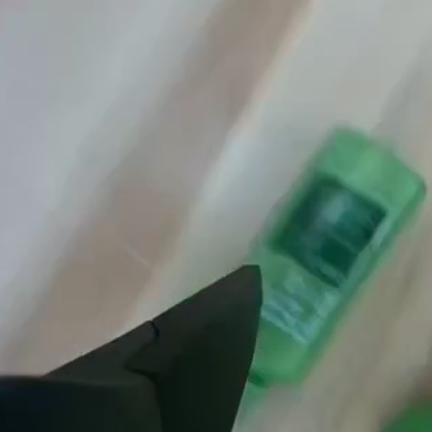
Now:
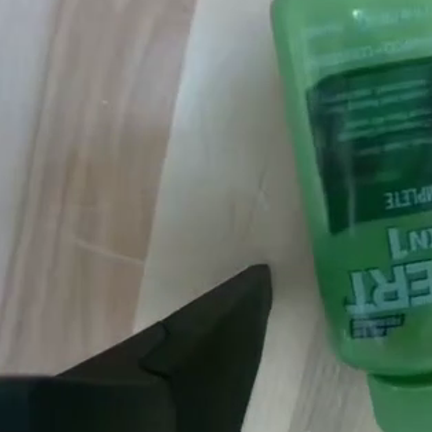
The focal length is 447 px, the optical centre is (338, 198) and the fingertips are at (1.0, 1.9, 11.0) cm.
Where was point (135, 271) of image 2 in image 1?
[146, 271]
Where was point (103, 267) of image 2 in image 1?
[127, 262]
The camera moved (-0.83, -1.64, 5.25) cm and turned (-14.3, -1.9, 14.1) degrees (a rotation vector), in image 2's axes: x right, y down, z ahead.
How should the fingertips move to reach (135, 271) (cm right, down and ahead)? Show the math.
Same point in image 1: (146, 271)
Lens distortion: small
With the camera's turn undone = (146, 271) rotated by (14.3, 1.9, -14.1) degrees = (176, 201)
Parallax in y = 201 - 271 = -70 px
Pixels from centre = 201 - 198 = 3 px
Depth = (focal length × move down - pixels from centre × move ahead) / parallax = (447 × (-1.64) - 3 × 5.25) / (-70) = (-733.08 - 15.75) / (-70) = -748.83 / (-70) = 10.7 cm
Right of the camera = (x - centre x) × depth / focal length = (135 - 338) × 10.7 / 447 = -4.9 cm
Down from the camera = (y - centre y) × depth / focal length = (271 - 198) × 10.7 / 447 = 1.7 cm
Offset = (right, down, depth) - fingertips = (-4.9, 1.7, 10.7) - (1.0, 1.9, 11.0) = (-5.9, -0.2, -0.3) cm
Between the fingers? no
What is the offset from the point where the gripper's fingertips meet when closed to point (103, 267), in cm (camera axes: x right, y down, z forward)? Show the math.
Same point in image 1: (127, 262)
Lens distortion: small
With the camera's turn undone = (127, 262) rotated by (14.3, 1.9, -14.1) degrees = (156, 197)
Parallax in y = 197 - 267 = -70 px
Pixels from centre = 197 - 198 = -1 px
Depth = (focal length × move down - pixels from centre × move ahead) / parallax = (447 × (-1.64) - (-1) × 5.25) / (-70) = (-733.08 - (-5.25)) / (-70) = -727.83 / (-70) = 10.4 cm
Right of the camera = (x - centre x) × depth / focal length = (103 - 338) × 10.4 / 447 = -5.5 cm
Down from the camera = (y - centre y) × depth / focal length = (267 - 198) × 10.4 / 447 = 1.6 cm
Offset = (right, down, depth) - fingertips = (-5.5, 1.6, 10.4) - (1.0, 1.9, 11.0) = (-6.5, -0.3, -0.6) cm
Between the fingers? no
